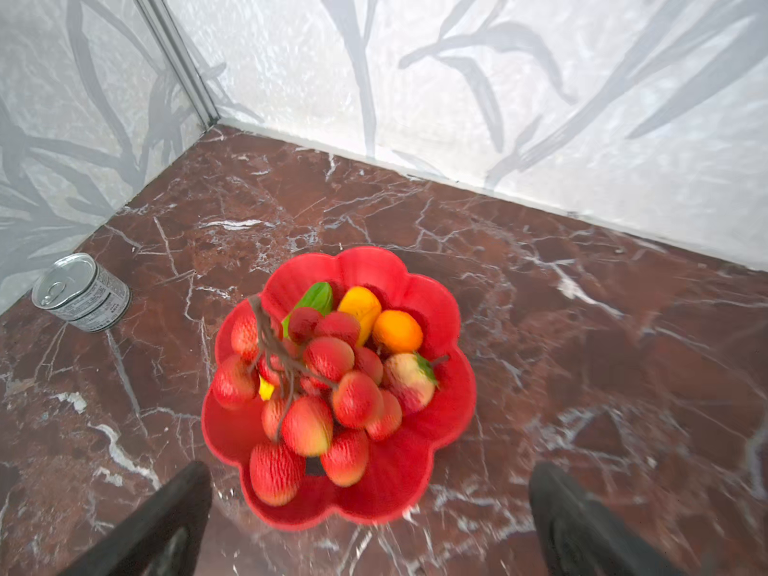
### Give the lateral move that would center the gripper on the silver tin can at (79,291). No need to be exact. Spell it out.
Left: thirty-three centimetres.

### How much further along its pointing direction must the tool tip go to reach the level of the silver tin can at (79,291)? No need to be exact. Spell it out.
Twenty-eight centimetres.

